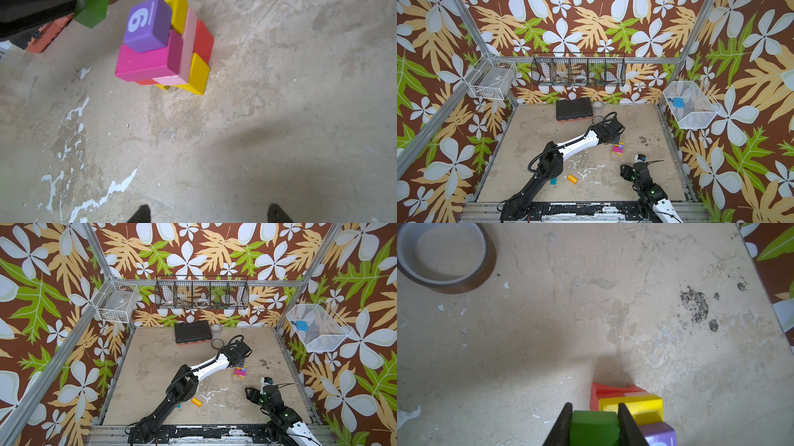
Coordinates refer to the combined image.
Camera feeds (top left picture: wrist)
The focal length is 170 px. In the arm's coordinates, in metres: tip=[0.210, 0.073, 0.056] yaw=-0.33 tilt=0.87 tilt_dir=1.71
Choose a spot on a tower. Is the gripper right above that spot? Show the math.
Tower: at (165, 46)
Where the gripper would land: (235, 201)
Offset right in the image ≈ -0.025 m
Offset up in the image ≈ 0.104 m
Image right, in the arm's axes = (cos(yaw), sin(yaw)) = (cos(-0.33), sin(-0.33)) = (0.946, -0.324)
Image up, in the arm's axes = (-sin(yaw), cos(yaw)) = (0.324, 0.946)
Move = offset right × image right + offset up × image up = -0.025 × (0.946, -0.324) + 0.104 × (0.324, 0.946) = (0.010, 0.106) m
Goal = tip + move = (0.210, 0.073) + (0.010, 0.106) = (0.220, 0.179) m
Distance to move = √(0.010² + 0.106²) = 0.106 m
Lined up (within 0.02 m)? 0.106 ≥ 0.02, so no
